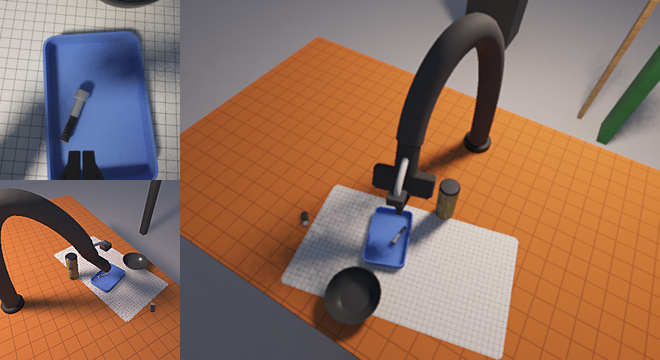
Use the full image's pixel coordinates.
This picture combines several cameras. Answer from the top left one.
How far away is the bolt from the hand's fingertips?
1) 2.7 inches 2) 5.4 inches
1
